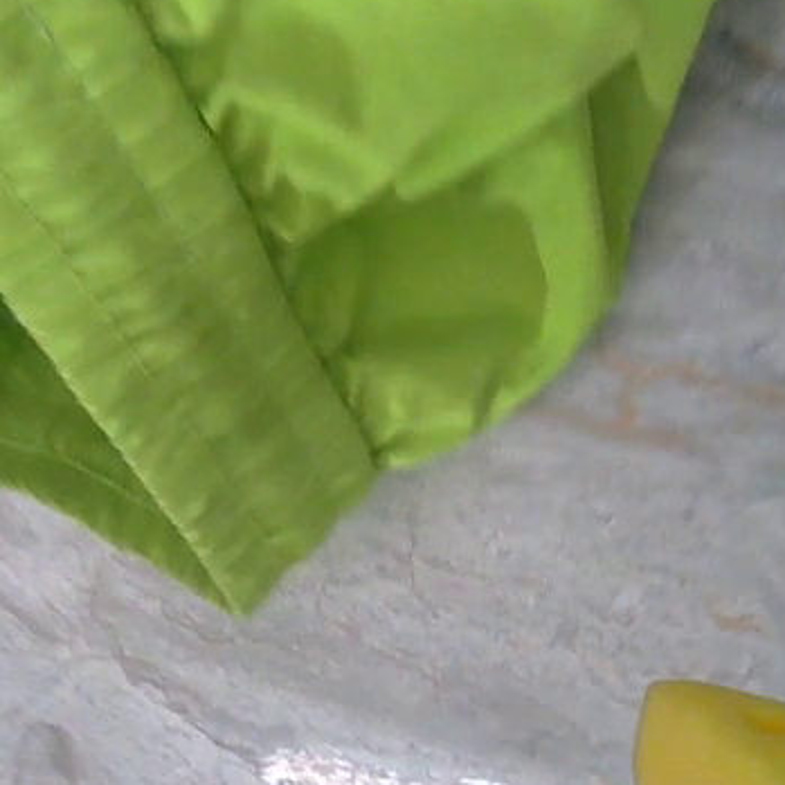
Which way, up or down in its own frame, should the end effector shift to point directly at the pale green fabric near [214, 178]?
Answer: Up
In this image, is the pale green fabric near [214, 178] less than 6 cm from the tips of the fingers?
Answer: Nope
